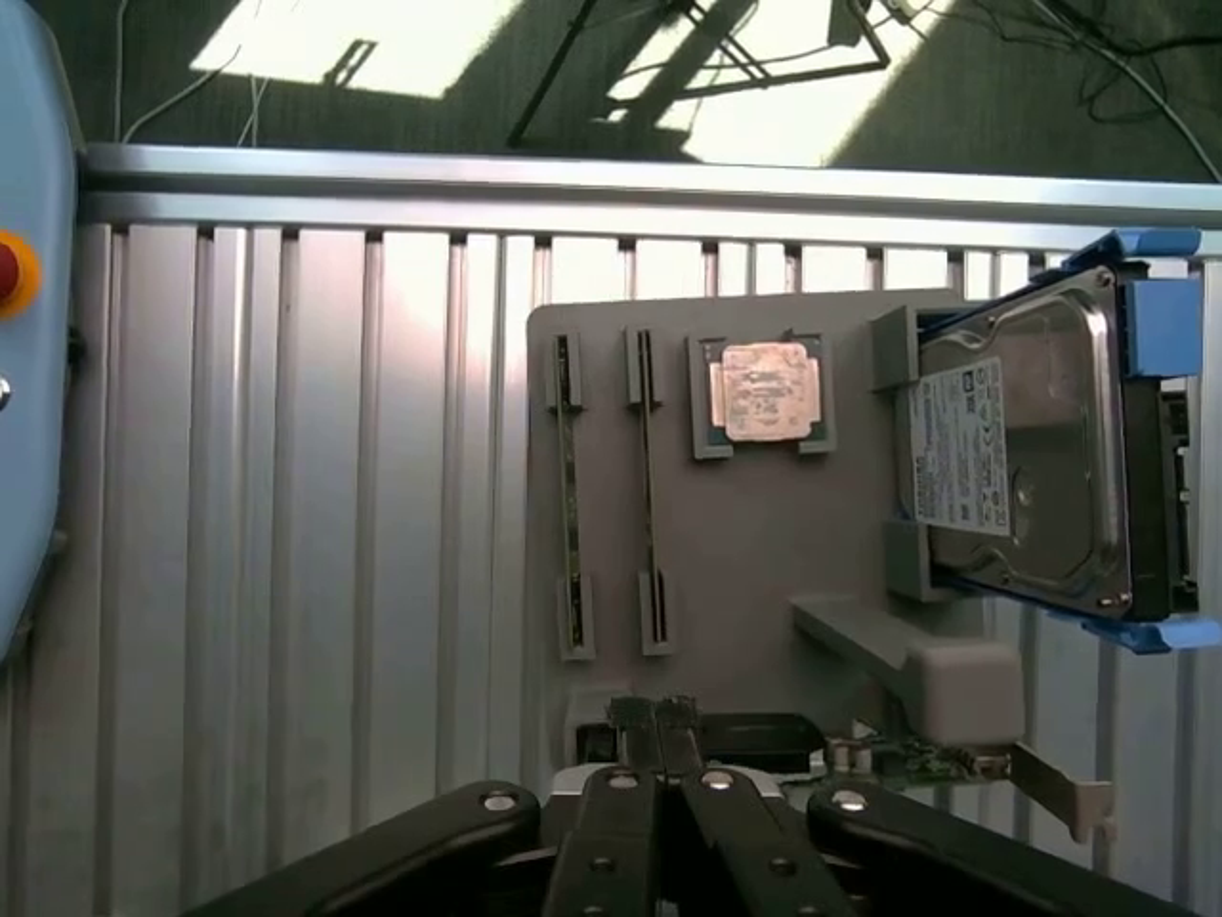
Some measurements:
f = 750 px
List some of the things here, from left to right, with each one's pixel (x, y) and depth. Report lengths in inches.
- computer processor chip: [770, 390]; 13.2 in
- silver hard drive: [1012, 428]; 9.8 in

